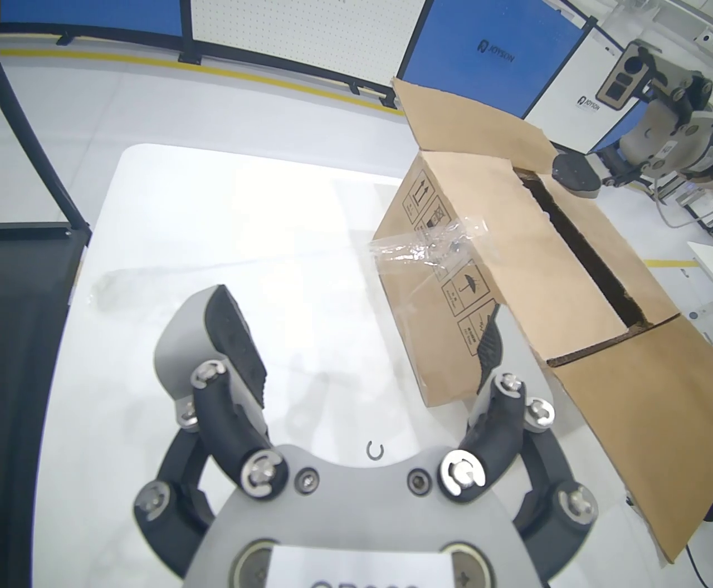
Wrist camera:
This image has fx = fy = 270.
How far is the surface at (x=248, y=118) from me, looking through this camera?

Roughly 59 inches.

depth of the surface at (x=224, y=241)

Roughly 13 inches.

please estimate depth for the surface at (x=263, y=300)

Roughly 12 inches.

